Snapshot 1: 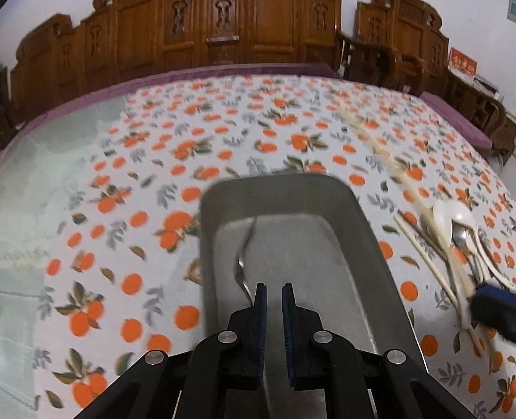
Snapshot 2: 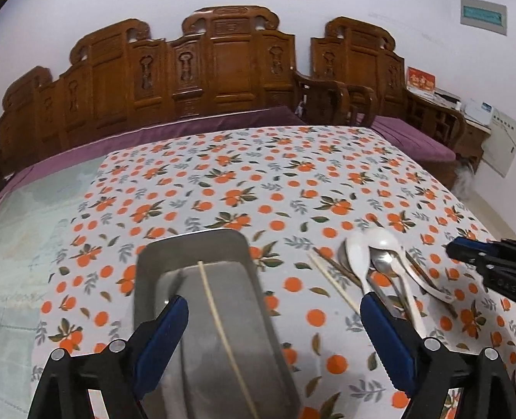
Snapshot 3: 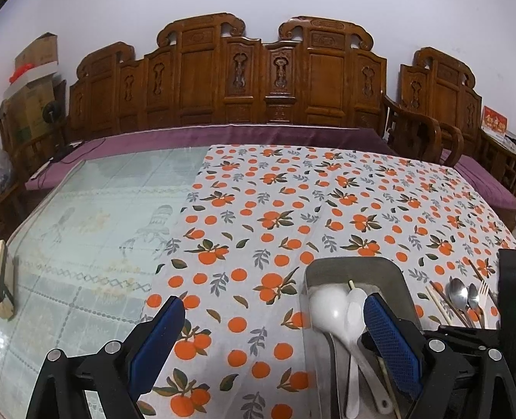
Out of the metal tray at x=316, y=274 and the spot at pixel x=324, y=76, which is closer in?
metal tray at x=316, y=274
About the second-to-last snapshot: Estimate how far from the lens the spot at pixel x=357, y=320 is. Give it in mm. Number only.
219
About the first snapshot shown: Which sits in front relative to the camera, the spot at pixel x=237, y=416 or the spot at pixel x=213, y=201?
spot at pixel x=237, y=416
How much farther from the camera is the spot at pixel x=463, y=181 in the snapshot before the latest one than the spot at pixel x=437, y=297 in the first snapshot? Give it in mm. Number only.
1065
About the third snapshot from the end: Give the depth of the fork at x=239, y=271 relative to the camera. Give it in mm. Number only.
190
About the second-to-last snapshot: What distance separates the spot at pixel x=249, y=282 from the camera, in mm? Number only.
262
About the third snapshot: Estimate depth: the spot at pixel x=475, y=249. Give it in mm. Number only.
324
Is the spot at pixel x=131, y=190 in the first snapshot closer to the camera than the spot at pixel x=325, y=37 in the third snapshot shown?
Yes.
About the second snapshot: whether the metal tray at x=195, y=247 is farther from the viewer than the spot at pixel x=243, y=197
No.
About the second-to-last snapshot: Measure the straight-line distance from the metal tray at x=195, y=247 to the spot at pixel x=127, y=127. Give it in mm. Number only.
1180
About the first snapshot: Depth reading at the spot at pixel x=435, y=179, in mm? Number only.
291
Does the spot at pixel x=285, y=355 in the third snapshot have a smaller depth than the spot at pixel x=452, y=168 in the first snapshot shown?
Yes.
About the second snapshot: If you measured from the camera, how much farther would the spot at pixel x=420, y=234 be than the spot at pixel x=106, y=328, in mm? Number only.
112
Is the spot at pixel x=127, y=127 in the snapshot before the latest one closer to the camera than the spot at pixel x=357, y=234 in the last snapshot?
No.
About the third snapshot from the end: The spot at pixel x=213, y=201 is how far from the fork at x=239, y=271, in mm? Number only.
60
